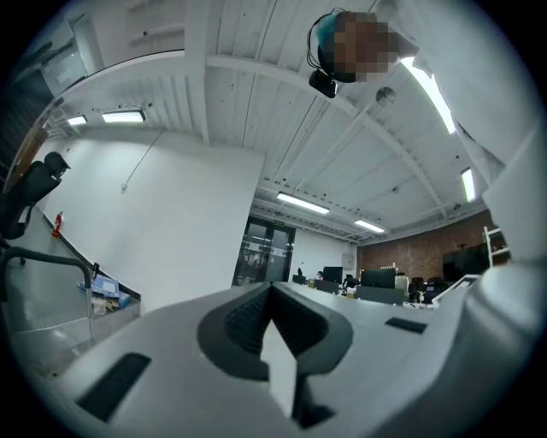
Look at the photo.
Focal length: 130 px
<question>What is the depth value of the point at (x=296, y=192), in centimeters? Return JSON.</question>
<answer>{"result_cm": 286}</answer>
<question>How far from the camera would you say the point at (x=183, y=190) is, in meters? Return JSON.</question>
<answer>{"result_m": 1.46}</answer>
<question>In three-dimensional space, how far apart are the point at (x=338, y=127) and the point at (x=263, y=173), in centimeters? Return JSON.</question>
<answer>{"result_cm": 161}</answer>
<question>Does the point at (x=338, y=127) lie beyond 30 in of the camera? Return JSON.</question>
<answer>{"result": true}</answer>
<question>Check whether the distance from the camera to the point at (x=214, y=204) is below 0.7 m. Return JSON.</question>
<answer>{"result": false}</answer>
